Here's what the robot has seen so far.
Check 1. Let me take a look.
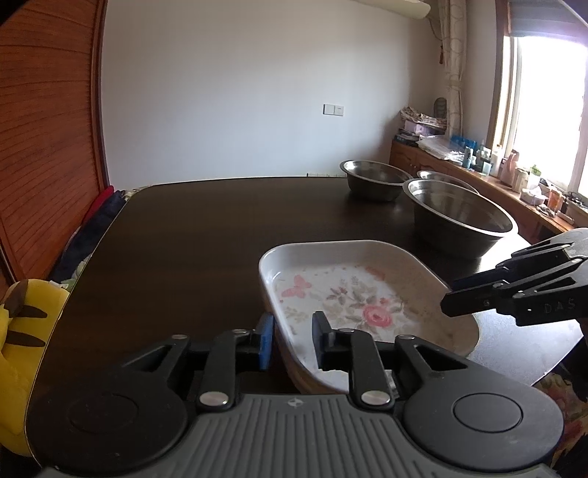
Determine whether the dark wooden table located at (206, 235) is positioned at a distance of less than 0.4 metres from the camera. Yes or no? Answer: Yes.
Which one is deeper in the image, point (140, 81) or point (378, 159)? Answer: Point (378, 159).
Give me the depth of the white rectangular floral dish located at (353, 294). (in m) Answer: Around 0.196 metres.
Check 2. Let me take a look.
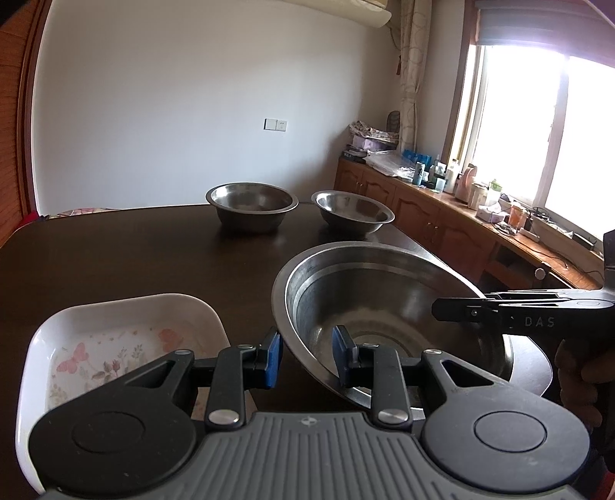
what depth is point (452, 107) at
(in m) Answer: Around 1.585 metres.
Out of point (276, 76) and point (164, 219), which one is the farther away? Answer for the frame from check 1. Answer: Point (276, 76).
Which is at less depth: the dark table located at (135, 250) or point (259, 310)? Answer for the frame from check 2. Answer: Point (259, 310).
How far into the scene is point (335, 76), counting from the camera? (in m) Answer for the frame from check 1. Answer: Around 1.818 metres.
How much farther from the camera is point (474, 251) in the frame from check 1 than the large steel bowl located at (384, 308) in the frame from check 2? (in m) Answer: 0.065 metres.
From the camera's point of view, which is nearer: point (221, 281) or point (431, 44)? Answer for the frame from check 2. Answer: Point (221, 281).
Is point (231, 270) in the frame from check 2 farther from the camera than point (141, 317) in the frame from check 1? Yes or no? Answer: Yes.
